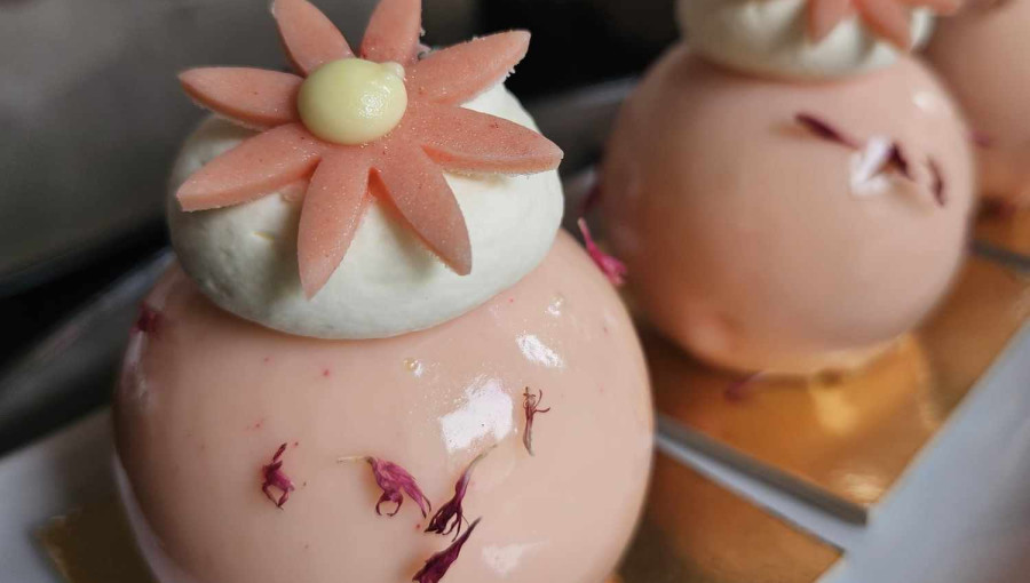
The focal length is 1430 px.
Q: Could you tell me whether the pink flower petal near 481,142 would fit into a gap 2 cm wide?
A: yes
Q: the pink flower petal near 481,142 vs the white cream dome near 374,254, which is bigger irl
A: the white cream dome
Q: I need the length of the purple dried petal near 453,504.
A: about 1.1 cm
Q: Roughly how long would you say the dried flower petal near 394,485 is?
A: about 1.2 cm
